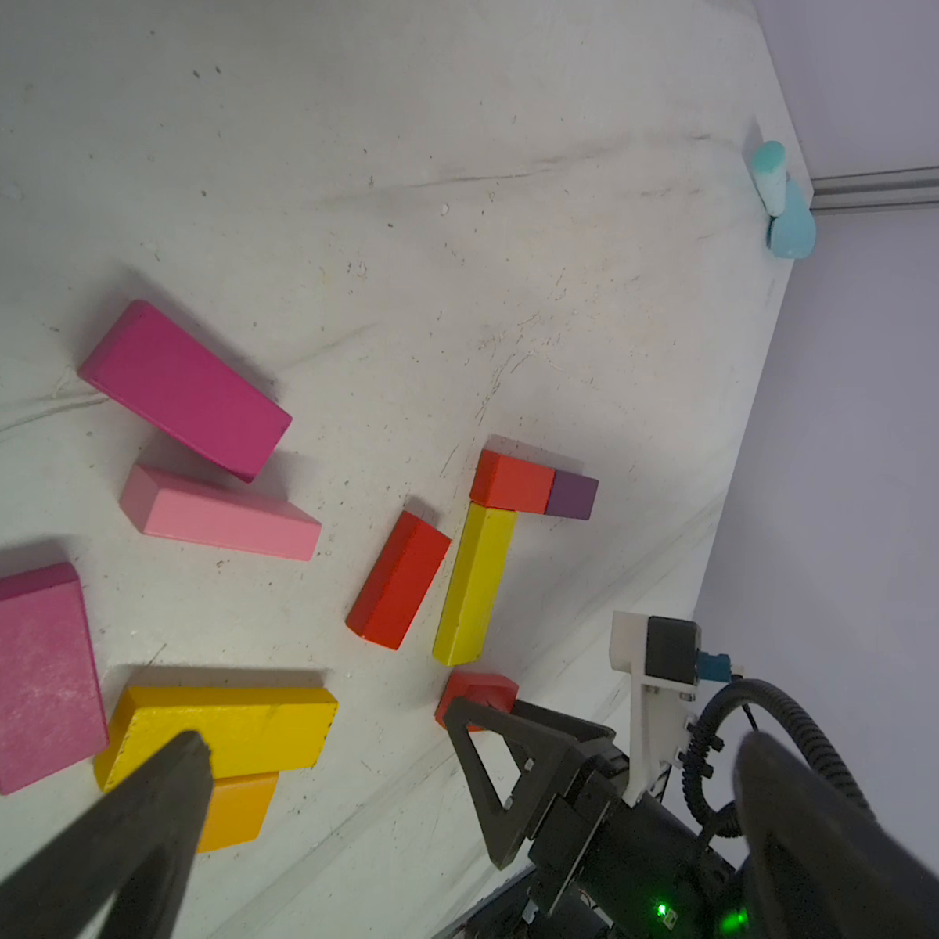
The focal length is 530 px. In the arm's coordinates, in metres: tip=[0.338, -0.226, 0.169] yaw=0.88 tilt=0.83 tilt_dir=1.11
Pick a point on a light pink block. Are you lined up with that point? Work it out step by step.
Light pink block: pixel (180, 510)
Where the gripper would land, going straight down: (212, 548)
Error right in the image ≈ -0.008 m
Error up in the image ≈ 0.016 m
Image right, in the arm's axes = (cos(yaw), sin(yaw)) = (cos(0.88), sin(0.88)) = (0.637, 0.771)
Image up, in the arm's axes = (-sin(yaw), cos(yaw)) = (-0.771, 0.637)
Move = error right · image right + error up · image up = -0.008 · (0.637, 0.771) + 0.016 · (-0.771, 0.637) = (-0.017, 0.004) m
Goal = tip + move = (0.338, -0.226) + (-0.017, 0.004) = (0.321, -0.222) m
Distance to move = √((-0.017)² + 0.004²) = 0.017 m
Lined up (within 0.02 m)? 0.017 < 0.02, so yes
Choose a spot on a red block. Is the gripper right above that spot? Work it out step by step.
Red block: pixel (399, 581)
Where the gripper would land, going straight down: (212, 548)
Error right in the image ≈ 0.087 m
Error up in the image ≈ -0.052 m
Image right, in the arm's axes = (cos(yaw), sin(yaw)) = (cos(0.88), sin(0.88)) = (0.637, 0.771)
Image up, in the arm's axes = (-sin(yaw), cos(yaw)) = (-0.771, 0.637)
Move = error right · image right + error up · image up = 0.087 · (0.637, 0.771) + (-0.052) · (-0.771, 0.637) = (0.096, 0.034) m
Goal = tip + move = (0.338, -0.226) + (0.096, 0.034) = (0.434, -0.192) m
Distance to move = √(0.096² + 0.034²) = 0.102 m
Lined up (within 0.02 m)? 0.102 ≥ 0.02, so no
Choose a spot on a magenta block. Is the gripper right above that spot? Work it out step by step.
Magenta block: pixel (23, 624)
Where the gripper would land, going straight down: (212, 548)
Error right in the image ≈ -0.049 m
Error up in the image ≈ -0.010 m
Image right, in the arm's axes = (cos(yaw), sin(yaw)) = (cos(0.88), sin(0.88)) = (0.637, 0.771)
Image up, in the arm's axes = (-sin(yaw), cos(yaw)) = (-0.771, 0.637)
Move = error right · image right + error up · image up = -0.049 · (0.637, 0.771) + (-0.010) · (-0.771, 0.637) = (-0.024, -0.044) m
Goal = tip + move = (0.338, -0.226) + (-0.024, -0.044) = (0.314, -0.270) m
Distance to move = √((-0.024)² + (-0.044)²) = 0.050 m
Lined up (within 0.02 m)? 0.050 ≥ 0.02, so no
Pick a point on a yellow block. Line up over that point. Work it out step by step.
Yellow block: pixel (487, 526)
Where the gripper would land, going straight down: (212, 548)
Error right in the image ≈ 0.153 m
Error up in the image ≈ -0.045 m (as if seen from straight overhead; perspective puts the point's pixel above the landing spot)
Image right, in the arm's axes = (cos(yaw), sin(yaw)) = (cos(0.88), sin(0.88)) = (0.637, 0.771)
Image up, in the arm's axes = (-sin(yaw), cos(yaw)) = (-0.771, 0.637)
Move = error right · image right + error up · image up = 0.153 · (0.637, 0.771) + (-0.045) · (-0.771, 0.637) = (0.132, 0.089) m
Goal = tip + move = (0.338, -0.226) + (0.132, 0.089) = (0.470, -0.137) m
Distance to move = √(0.132² + 0.089²) = 0.159 m
Lined up already (within 0.02 m)? 0.159 ≥ 0.02, so no
